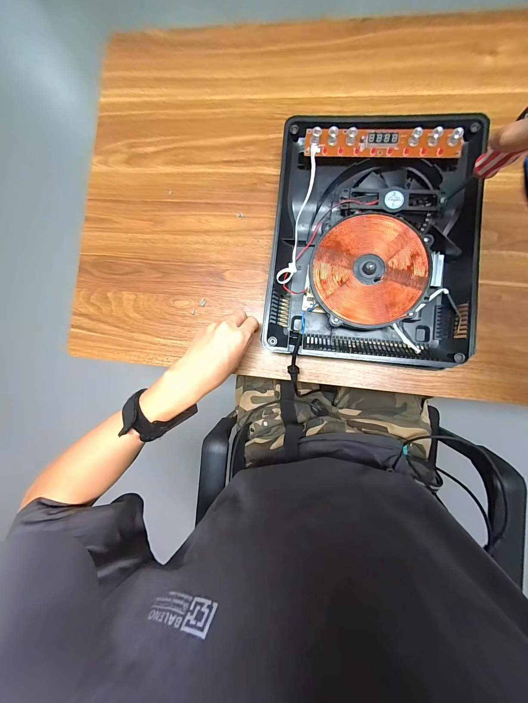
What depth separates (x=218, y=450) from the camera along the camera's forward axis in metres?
0.530

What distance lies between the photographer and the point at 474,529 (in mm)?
423

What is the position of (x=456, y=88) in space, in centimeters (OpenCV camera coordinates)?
(30.6, -41.8, 44.0)

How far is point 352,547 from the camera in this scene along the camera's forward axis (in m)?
0.264

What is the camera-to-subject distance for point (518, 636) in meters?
0.199

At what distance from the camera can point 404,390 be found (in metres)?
0.415

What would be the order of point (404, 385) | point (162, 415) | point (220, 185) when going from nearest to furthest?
point (162, 415)
point (404, 385)
point (220, 185)

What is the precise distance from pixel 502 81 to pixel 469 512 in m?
0.668

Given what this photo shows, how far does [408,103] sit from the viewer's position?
0.451m

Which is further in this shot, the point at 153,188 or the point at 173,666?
the point at 153,188

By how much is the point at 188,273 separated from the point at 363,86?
42.8cm

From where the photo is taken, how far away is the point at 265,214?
46.1 centimetres

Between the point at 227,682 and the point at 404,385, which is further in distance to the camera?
the point at 404,385

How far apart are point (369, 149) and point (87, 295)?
50.4 centimetres

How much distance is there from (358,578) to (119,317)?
0.479 metres

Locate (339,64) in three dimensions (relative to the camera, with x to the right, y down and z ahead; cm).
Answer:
(12.6, -48.0, 46.2)

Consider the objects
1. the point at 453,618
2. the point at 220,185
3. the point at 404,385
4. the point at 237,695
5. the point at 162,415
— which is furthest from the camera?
the point at 220,185

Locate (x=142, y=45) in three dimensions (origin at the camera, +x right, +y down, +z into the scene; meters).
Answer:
(-0.219, -0.553, 0.500)

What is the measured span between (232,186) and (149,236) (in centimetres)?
16.6

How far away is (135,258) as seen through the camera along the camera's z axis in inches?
18.93

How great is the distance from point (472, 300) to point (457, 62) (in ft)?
1.348

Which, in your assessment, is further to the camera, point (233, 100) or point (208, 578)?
point (233, 100)

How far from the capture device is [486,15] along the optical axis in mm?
457
